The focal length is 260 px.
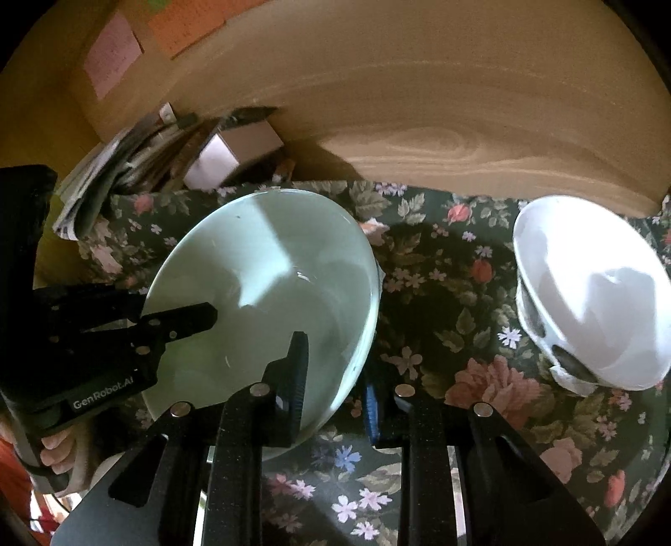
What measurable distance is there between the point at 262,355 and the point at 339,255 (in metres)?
0.08

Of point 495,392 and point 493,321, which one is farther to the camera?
point 493,321

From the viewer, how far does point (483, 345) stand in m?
0.13

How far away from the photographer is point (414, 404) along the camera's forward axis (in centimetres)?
6.9

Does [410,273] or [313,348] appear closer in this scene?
[313,348]

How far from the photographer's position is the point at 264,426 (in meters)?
0.07

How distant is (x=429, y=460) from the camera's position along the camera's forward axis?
0.05 meters

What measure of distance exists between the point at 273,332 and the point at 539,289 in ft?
0.58

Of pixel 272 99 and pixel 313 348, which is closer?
pixel 313 348

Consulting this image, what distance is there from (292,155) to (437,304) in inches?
7.59

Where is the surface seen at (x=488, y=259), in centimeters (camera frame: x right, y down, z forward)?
(12.0, -1.5, 16.6)

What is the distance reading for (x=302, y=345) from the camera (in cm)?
10.6

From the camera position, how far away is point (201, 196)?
0.18 metres

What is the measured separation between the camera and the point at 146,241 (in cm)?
20.1

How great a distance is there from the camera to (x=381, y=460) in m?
0.11

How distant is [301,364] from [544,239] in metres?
0.17

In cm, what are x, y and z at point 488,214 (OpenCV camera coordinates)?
(13.8, -5.5, 18.7)
